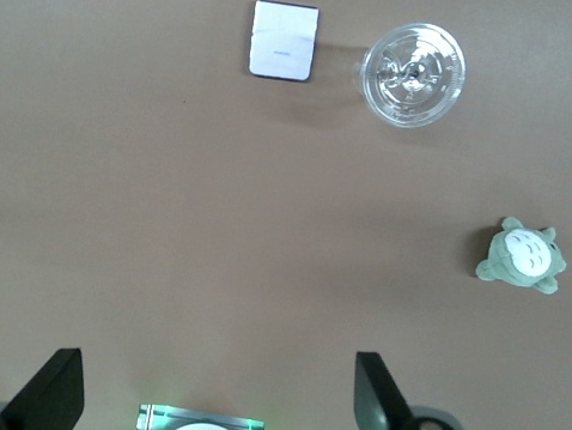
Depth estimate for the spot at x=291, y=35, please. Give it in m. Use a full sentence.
Along the camera's viewing axis, the spot at x=291, y=35 is 0.554 m out.
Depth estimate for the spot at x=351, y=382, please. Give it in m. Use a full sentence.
Along the camera's viewing axis, the spot at x=351, y=382 is 0.726 m out.
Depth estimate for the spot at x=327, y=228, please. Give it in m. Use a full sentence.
Along the camera's viewing axis, the spot at x=327, y=228 is 0.644 m out.
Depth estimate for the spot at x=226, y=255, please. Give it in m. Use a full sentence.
Along the camera's viewing axis, the spot at x=226, y=255 is 0.646 m out.
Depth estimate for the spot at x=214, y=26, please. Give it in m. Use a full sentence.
Along the camera's viewing axis, the spot at x=214, y=26 is 0.551 m out.
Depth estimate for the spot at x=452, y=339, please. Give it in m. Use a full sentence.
Along the camera's viewing axis, the spot at x=452, y=339 is 0.713 m out.
